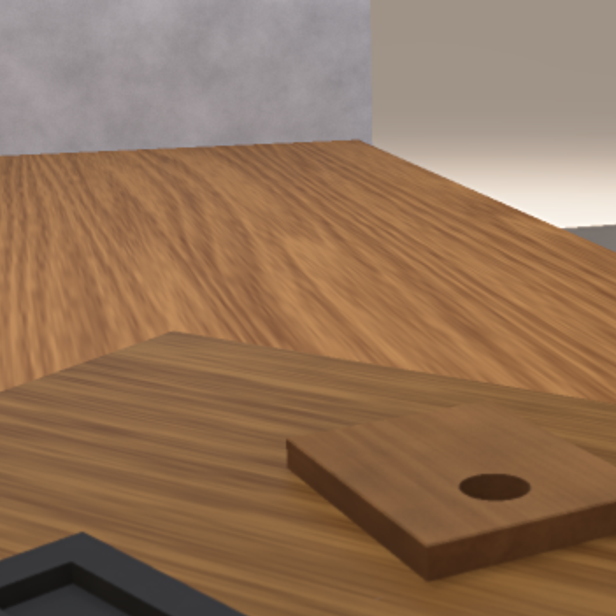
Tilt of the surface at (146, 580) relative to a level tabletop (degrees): 0
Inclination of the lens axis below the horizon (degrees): 14
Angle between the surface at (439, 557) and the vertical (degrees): 0
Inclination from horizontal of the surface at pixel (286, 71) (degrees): 90
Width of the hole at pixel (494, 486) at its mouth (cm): 1.8
